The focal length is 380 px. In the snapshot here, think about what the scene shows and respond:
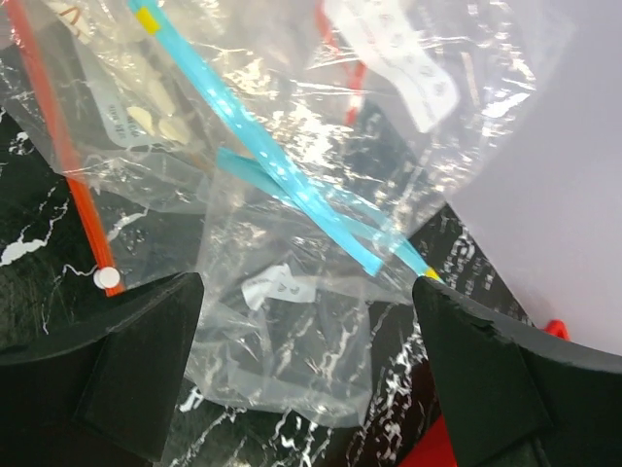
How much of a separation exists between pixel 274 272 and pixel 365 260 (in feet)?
0.260

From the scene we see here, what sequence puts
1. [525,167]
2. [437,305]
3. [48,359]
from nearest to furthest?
[48,359]
[437,305]
[525,167]

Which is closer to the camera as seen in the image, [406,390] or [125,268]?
[125,268]

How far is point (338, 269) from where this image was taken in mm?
379

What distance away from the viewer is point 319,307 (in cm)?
39.4

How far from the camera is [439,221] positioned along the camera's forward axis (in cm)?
56.0

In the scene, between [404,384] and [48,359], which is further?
[404,384]

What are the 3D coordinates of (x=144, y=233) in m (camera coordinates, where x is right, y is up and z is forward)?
(-0.142, 0.003, 0.318)

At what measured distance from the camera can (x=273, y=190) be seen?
0.295m

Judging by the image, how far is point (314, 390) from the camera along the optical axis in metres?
0.394

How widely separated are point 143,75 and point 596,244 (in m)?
0.557

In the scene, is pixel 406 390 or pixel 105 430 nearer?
pixel 105 430

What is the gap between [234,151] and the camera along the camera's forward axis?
1.037 ft

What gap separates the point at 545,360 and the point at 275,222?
24.4 cm

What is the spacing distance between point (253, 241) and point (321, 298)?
0.120 meters

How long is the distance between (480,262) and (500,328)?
56.0cm

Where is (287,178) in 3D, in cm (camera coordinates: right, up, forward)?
(-1.8, 4.3, 27.8)

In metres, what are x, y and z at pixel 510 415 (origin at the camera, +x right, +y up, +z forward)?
(0.044, -0.040, 0.084)

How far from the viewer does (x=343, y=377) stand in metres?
0.419

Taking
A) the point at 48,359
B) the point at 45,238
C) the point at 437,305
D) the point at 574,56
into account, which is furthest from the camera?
the point at 574,56

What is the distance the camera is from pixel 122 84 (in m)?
0.295

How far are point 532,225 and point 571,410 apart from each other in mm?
531

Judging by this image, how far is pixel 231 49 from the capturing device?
0.310 metres
